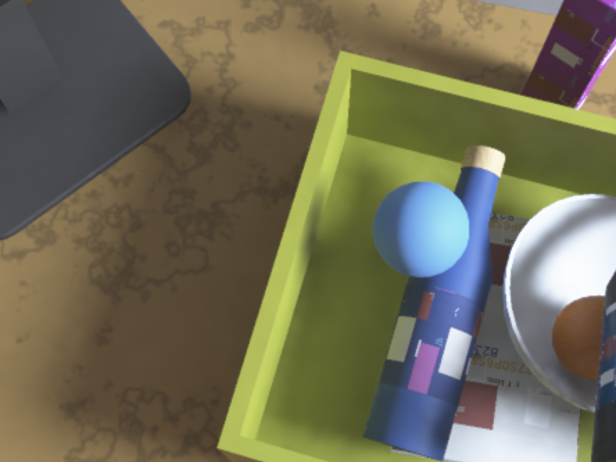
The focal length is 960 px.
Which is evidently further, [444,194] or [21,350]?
[21,350]

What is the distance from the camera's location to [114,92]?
82.7 centimetres

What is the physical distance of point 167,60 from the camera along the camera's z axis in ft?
2.742

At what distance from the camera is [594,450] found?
586mm

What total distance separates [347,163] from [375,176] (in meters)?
0.026

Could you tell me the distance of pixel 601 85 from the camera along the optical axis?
32.87 inches

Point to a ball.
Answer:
[421, 229]

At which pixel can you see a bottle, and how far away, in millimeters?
(439, 329), 679 millimeters

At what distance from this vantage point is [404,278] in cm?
78.0

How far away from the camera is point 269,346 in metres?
0.663

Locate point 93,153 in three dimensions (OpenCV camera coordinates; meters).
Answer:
(-0.180, -0.065, 0.809)

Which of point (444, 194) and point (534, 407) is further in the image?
point (534, 407)

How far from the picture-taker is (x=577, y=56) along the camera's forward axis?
0.714 m

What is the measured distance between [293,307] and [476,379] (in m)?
0.152

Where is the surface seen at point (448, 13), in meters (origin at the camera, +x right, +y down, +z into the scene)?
(0.124, -0.192, 0.858)

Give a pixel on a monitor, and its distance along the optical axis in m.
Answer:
[39,96], 0.826 m

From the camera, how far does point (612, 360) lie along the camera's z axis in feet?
2.000

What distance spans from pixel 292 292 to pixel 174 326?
11.5cm

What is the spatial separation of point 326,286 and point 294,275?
0.261 ft
